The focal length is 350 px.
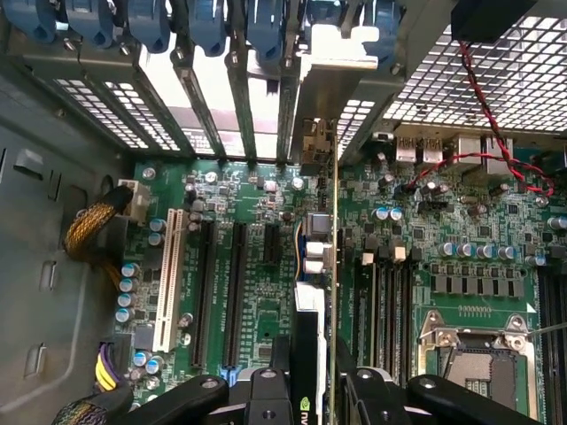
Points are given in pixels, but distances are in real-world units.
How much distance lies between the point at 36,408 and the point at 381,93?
0.683ft

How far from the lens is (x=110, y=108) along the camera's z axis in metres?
0.166

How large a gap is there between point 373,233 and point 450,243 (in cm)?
5.2

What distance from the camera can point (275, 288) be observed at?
0.225 metres

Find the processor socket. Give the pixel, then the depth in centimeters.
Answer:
[473, 358], 22.0 centimeters

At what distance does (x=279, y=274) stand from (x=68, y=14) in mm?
168

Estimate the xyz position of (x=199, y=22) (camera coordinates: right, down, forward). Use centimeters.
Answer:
(-2.8, -6.6, 11.7)

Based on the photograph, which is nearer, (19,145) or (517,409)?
(19,145)

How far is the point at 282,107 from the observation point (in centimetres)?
15.9

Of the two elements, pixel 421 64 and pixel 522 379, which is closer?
pixel 421 64

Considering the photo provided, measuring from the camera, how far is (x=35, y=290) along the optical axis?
0.155 meters

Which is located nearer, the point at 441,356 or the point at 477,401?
the point at 477,401

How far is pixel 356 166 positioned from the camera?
0.240 meters

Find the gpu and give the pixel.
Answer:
(306,350)

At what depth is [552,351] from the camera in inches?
8.76

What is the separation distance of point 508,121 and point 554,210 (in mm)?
87

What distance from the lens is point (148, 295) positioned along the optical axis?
0.722ft

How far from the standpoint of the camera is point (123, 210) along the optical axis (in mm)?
205

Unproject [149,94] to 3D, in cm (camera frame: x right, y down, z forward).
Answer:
(-5.8, -5.4, 15.2)
